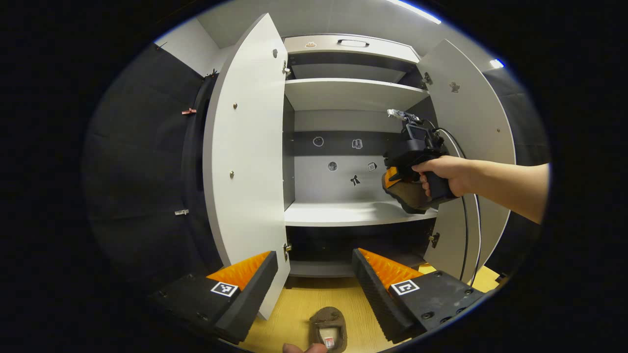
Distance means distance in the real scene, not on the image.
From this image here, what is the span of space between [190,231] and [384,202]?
3.647 ft

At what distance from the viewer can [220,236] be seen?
13.9 cm

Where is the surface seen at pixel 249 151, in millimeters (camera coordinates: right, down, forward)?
(-96, -45, 220)

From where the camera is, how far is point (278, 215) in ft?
1.143

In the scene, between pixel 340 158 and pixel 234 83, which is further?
pixel 340 158

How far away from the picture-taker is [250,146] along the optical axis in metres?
0.220

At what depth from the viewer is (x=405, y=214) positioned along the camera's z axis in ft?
1.259

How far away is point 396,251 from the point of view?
462 millimetres

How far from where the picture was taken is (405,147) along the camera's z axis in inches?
10.03

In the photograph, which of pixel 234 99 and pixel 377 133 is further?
pixel 377 133

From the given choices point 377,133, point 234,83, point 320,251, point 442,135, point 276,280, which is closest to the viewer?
point 234,83

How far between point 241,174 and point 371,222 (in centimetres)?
33.7

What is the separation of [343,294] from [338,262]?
0.502 ft

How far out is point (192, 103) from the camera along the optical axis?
2.422ft

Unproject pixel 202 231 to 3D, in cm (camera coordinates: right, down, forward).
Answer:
(-73.9, 40.3, 79.1)

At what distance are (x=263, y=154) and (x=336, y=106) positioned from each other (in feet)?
1.566

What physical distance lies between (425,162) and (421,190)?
91 mm

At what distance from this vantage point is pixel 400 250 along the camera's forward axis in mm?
461

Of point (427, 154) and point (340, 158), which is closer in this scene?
point (427, 154)

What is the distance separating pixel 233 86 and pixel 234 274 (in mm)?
232

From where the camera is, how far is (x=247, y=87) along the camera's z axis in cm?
18.3

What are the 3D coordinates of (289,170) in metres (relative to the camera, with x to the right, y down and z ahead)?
(-0.087, -0.032, 0.554)

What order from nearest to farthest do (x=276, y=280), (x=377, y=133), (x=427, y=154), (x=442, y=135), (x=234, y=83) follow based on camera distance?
1. (x=234, y=83)
2. (x=427, y=154)
3. (x=276, y=280)
4. (x=442, y=135)
5. (x=377, y=133)
